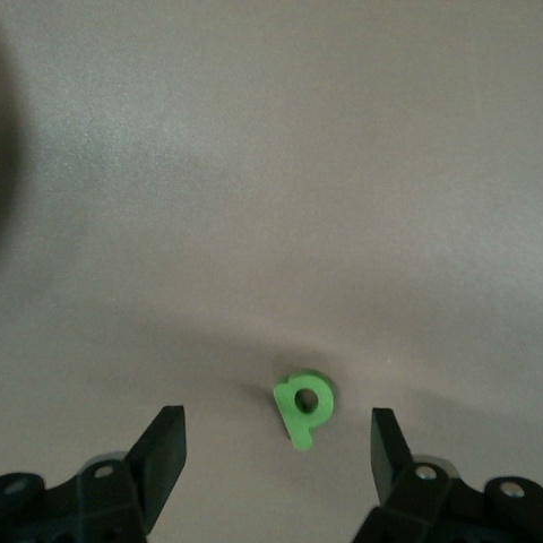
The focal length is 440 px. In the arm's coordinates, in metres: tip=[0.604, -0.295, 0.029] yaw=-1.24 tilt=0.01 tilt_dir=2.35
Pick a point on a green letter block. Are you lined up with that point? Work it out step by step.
Green letter block: pixel (299, 419)
Where the gripper would land: (281, 414)
Error right in the picture ≈ 0.008 m
Error up in the picture ≈ -0.002 m
Picture right, in the arm's axes = (cos(yaw), sin(yaw)) = (cos(-1.24), sin(-1.24)) = (0.325, -0.946)
Picture up, in the arm's axes = (-sin(yaw), cos(yaw)) = (0.946, 0.325)
Move = error right × picture right + error up × picture up = 0.008 × (0.325, -0.946) + (-0.002) × (0.946, 0.325) = (0.001, -0.008) m
New position = tip + move = (0.604, -0.295) + (0.001, -0.008) = (0.605, -0.303) m
Distance to move = √(0.001² + (-0.008)²) = 0.008 m
Lined up (within 0.02 m)? 0.008 < 0.02, so yes
